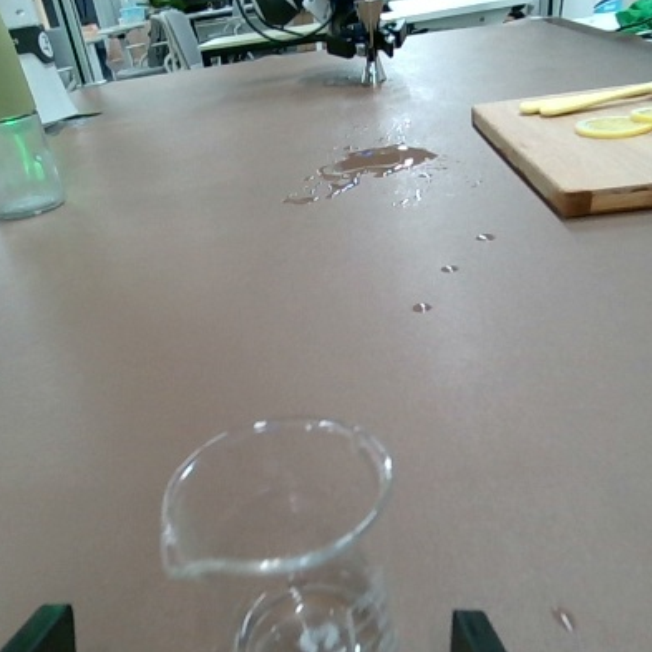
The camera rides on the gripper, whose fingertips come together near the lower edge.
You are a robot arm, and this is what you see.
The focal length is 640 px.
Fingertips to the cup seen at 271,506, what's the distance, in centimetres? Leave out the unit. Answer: 5.5
